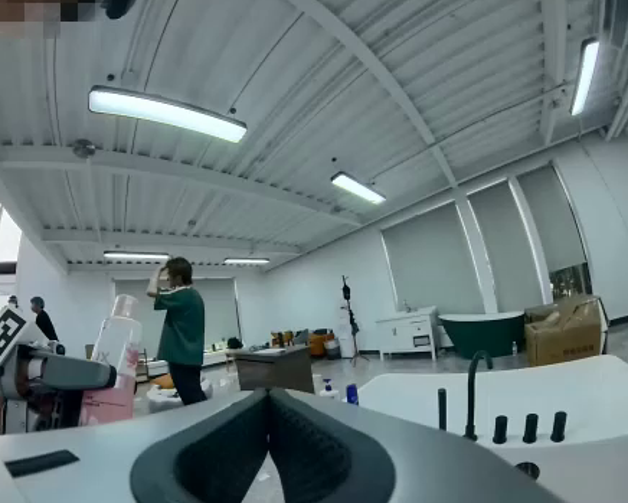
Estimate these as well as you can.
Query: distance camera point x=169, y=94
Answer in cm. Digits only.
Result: 134.9
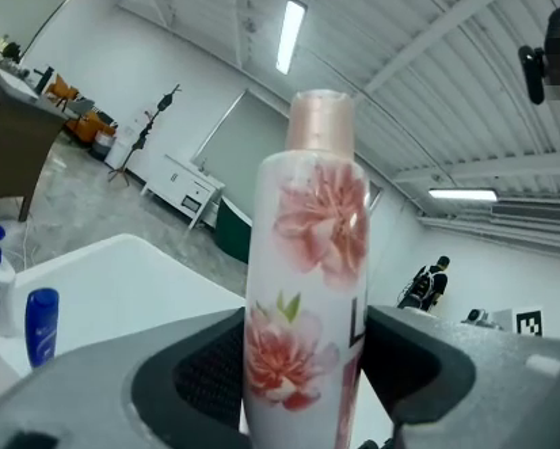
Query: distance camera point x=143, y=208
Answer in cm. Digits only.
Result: 270.8
